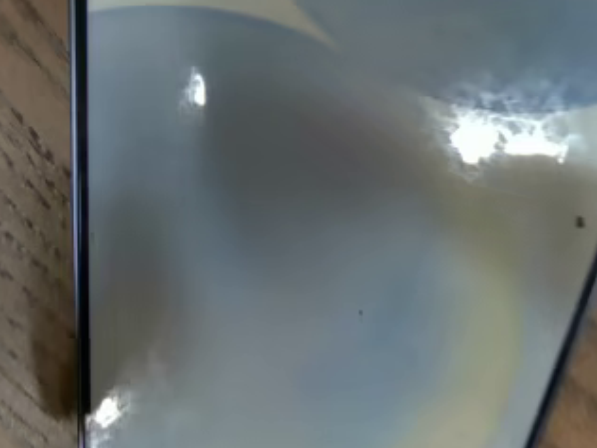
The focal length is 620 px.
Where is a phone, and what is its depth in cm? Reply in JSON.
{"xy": [369, 112], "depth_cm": 8.5}
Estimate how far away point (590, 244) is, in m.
0.096
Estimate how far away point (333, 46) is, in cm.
8.2
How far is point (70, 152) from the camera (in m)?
0.089
